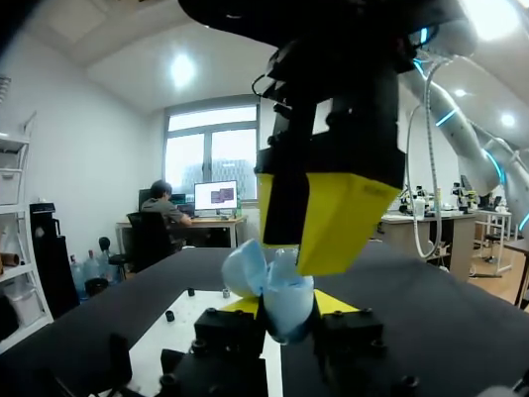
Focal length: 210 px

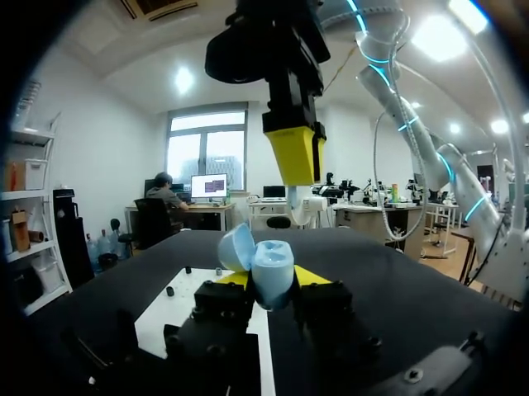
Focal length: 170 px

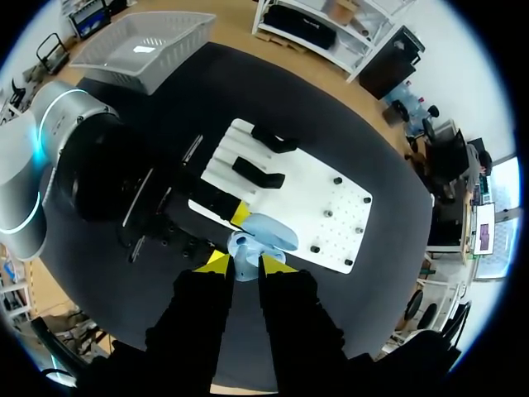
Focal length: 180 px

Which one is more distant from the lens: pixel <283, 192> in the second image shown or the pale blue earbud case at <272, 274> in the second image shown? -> Pixel <283, 192> in the second image shown
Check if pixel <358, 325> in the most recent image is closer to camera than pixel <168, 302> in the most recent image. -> No
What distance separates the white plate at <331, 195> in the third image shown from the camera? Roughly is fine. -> 1 foot
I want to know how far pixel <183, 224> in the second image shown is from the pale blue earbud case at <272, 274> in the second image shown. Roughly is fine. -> 7 feet
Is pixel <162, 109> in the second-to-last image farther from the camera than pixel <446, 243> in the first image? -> Yes
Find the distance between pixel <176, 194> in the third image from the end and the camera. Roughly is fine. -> 9 feet
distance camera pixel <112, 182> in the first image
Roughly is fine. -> 7 feet
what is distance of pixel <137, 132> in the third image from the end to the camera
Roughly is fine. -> 8 feet
